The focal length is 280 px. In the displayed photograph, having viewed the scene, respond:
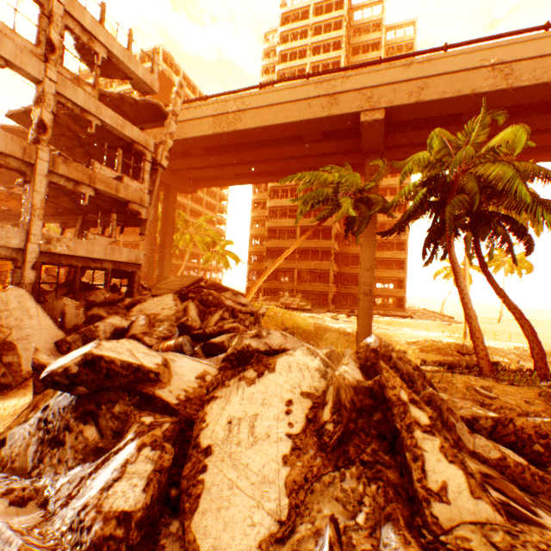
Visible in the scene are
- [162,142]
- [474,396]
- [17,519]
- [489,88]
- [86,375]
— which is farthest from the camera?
[489,88]

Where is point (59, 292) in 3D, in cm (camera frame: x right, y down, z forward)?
(-1064, 83, 1359)

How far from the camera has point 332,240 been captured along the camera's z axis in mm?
37281

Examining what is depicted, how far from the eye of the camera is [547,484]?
8.05 feet

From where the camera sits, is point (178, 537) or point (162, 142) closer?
point (178, 537)

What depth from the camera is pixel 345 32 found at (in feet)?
126

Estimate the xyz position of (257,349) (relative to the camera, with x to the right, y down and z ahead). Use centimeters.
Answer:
(-27, 111, 417)

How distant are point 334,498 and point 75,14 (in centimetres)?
1692

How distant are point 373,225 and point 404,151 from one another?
8.40 metres

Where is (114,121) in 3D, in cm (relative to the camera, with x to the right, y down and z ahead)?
(-732, -697, 1250)

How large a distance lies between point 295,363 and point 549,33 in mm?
25330

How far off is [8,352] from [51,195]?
10.8 m

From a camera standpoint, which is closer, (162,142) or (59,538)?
(59,538)

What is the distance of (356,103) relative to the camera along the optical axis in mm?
20031

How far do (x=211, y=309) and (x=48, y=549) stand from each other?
364 inches

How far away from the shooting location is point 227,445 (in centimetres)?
300

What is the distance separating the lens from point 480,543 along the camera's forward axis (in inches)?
69.9

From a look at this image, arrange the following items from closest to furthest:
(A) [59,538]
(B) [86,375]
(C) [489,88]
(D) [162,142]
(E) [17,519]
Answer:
(A) [59,538], (E) [17,519], (B) [86,375], (D) [162,142], (C) [489,88]

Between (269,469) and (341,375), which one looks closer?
(269,469)

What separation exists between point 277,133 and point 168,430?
80.8 ft

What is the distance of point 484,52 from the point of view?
17.2 m

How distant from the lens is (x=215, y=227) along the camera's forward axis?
6425cm

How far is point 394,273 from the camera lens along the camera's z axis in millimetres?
43656
